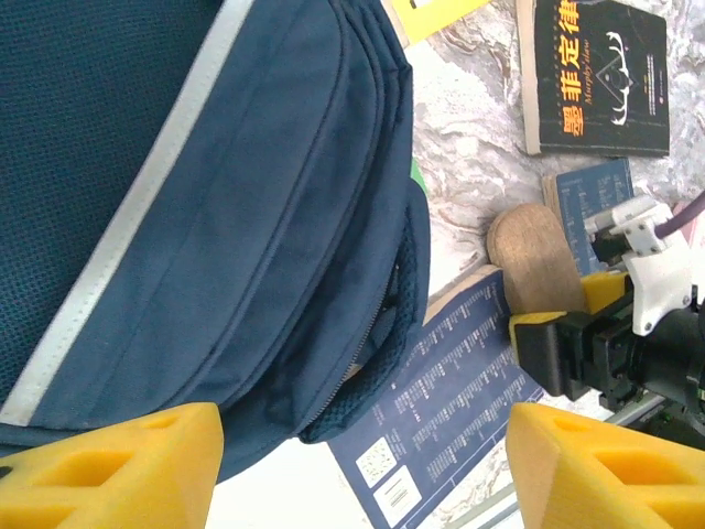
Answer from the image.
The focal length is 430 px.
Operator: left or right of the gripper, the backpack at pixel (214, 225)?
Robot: Left.
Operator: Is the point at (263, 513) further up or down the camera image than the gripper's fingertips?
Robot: Down.
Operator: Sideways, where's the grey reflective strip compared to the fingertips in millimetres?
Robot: 116 millimetres left.
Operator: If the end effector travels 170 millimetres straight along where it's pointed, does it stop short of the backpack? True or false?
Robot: False.
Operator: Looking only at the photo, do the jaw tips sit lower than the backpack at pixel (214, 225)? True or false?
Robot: True.
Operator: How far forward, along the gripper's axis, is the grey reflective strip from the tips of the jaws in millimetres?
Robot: 45 millimetres.
